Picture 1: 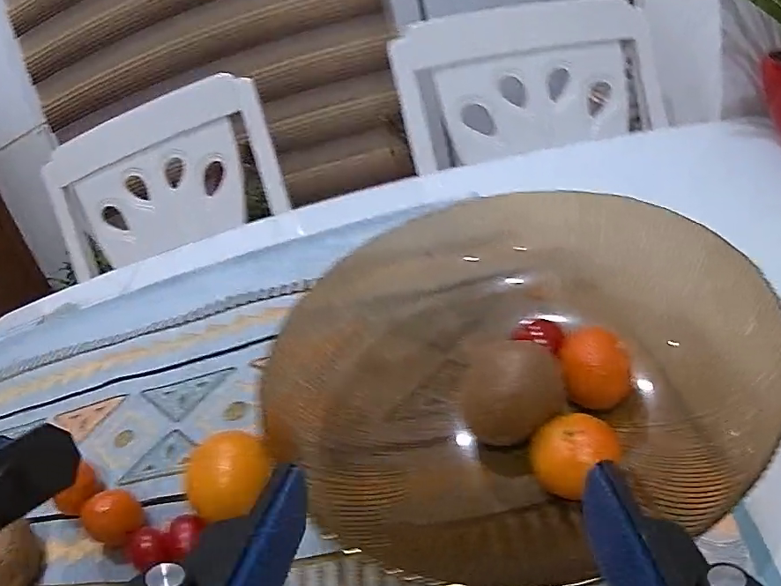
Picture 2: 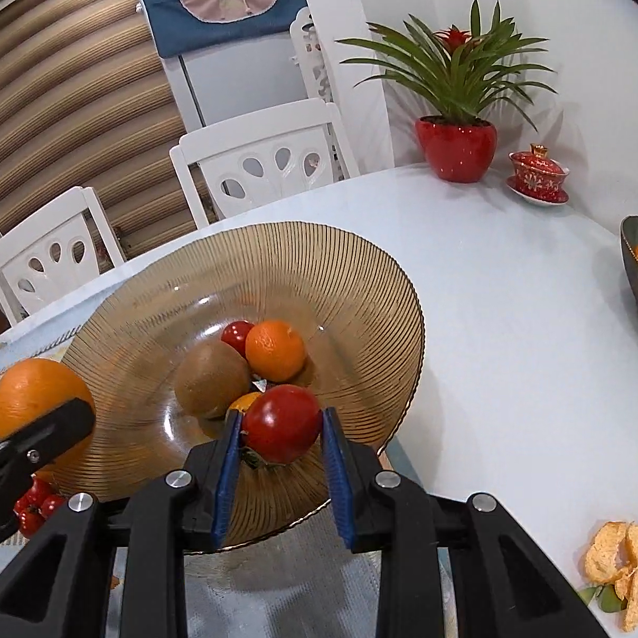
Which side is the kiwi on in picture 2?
left
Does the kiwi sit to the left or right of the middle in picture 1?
right
